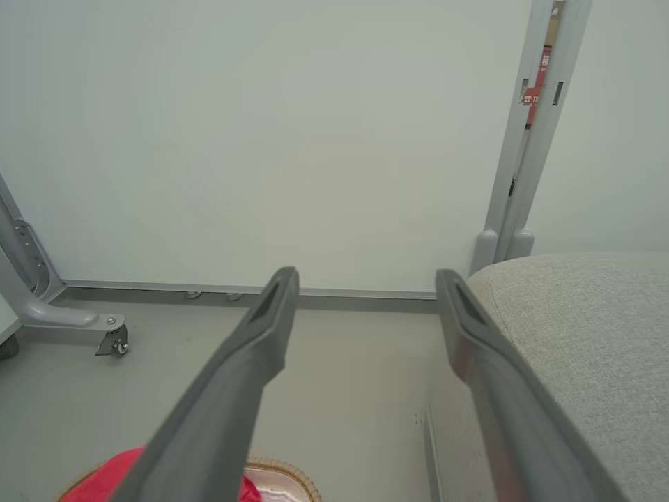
[request] Compute the depth of pixel <633, 231> in camera coordinates. Give it in millimeters.
[reply] approximately 619 mm
[request] Compute the depth of the pale wall panel at <256, 140> in camera coordinates. Give it in millimeters.
[reply] approximately 628 mm
[request] Compute the depth of the seat at <640, 349> in camera coordinates. Give it in millimeters.
[reply] approximately 232 mm
[request] Compute the depth of pixel <410, 180> in camera coordinates. Give it in millimeters.
[reply] approximately 627 mm
[request] Compute the depth of pixel <382, 178> in camera coordinates. Give it in millimeters.
[reply] approximately 631 mm
